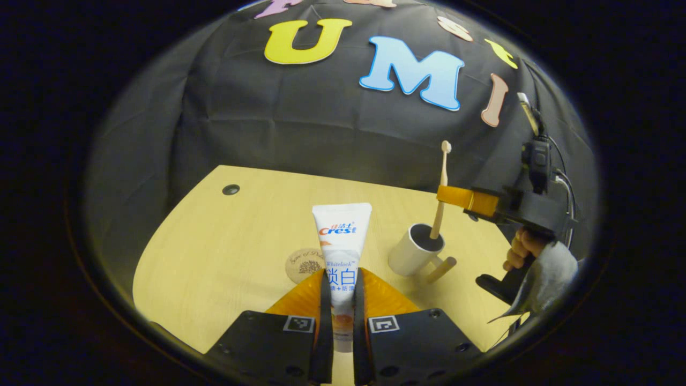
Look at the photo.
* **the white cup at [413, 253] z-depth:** 26.8 cm.
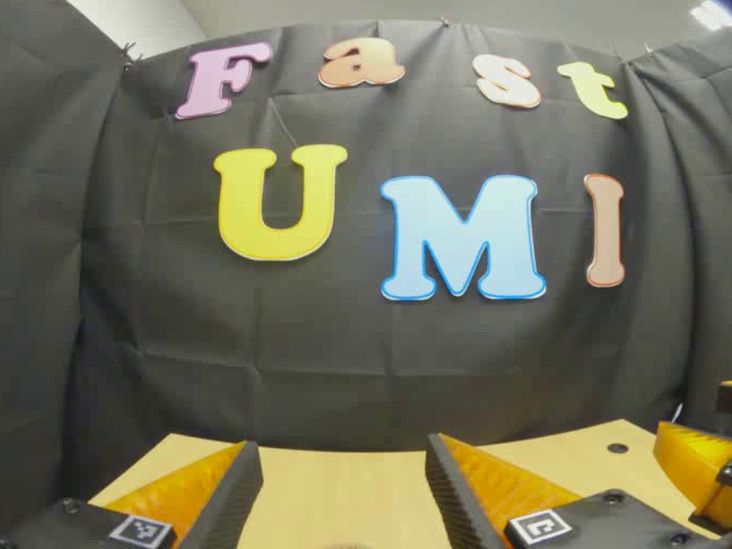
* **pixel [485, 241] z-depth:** 82.1 cm.
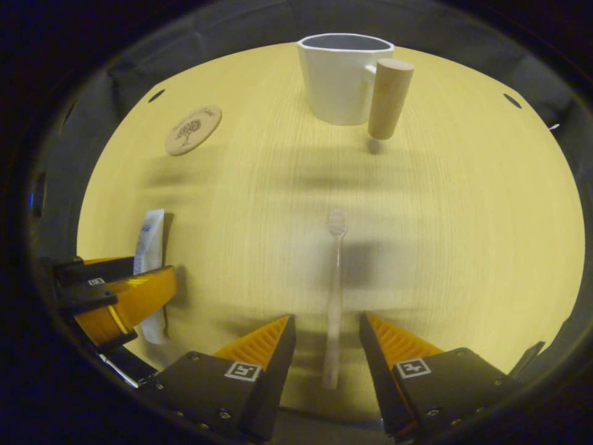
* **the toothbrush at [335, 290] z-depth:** 14.1 cm.
